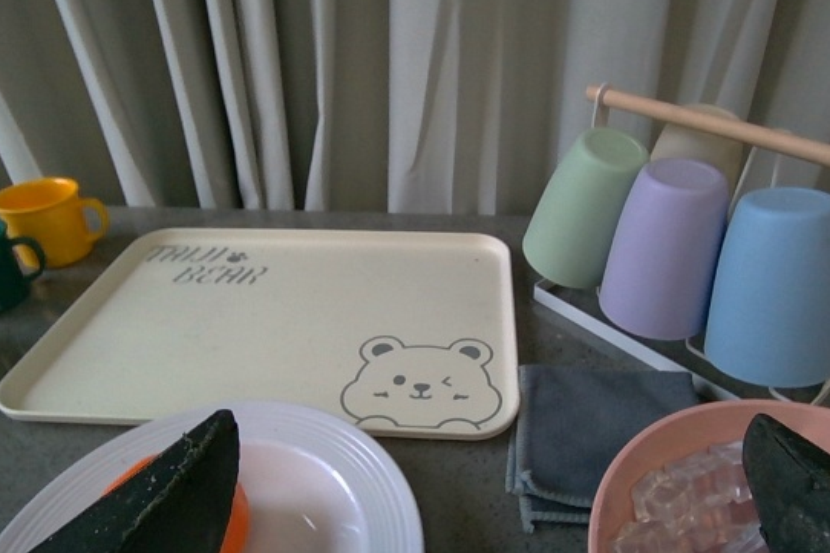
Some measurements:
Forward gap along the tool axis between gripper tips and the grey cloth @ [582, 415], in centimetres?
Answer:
23.6 centimetres.
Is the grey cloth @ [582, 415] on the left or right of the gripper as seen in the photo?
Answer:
Right.
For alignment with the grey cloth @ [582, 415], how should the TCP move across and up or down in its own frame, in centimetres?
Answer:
8.5 centimetres to the right and 20.4 centimetres down.
